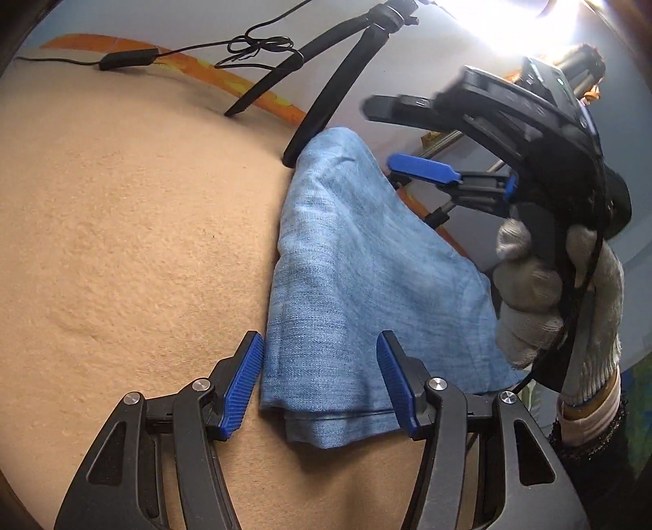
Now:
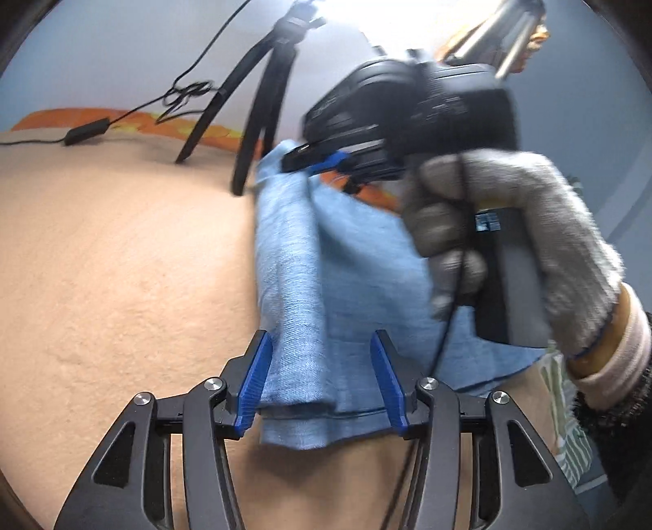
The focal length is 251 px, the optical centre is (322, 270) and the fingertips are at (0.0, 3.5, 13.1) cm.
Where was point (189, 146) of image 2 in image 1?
[244, 100]
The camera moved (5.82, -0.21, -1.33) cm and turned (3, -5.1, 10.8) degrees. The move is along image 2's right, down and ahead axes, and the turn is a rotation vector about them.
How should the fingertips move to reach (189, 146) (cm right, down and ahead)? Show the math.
Match in image 1: (244, 100)
Lens distortion: too large to triangulate
Depth: about 21.3 cm
Right of the camera: about -14.1 cm
Down from the camera: about -13.0 cm
Offset = (right, down, depth) - fingertips = (-14.1, -13.0, 21.3) - (0.0, 3.5, 13.1) = (-14.1, -16.5, 8.2) cm
If I closed now, would that point be between the fingertips? no
